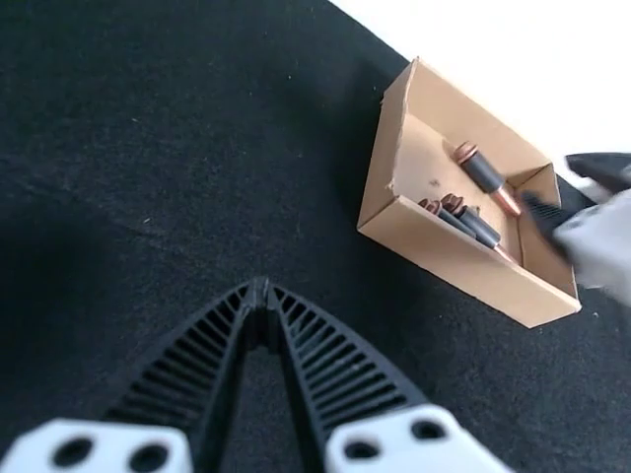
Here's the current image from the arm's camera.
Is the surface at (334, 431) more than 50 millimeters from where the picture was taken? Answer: Yes
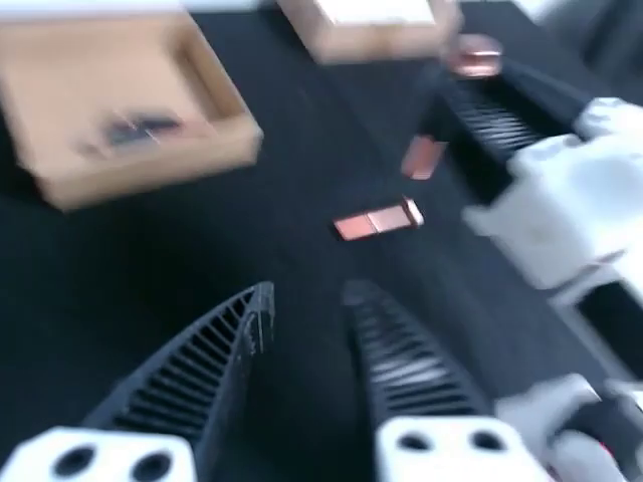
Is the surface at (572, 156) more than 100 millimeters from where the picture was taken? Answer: Yes
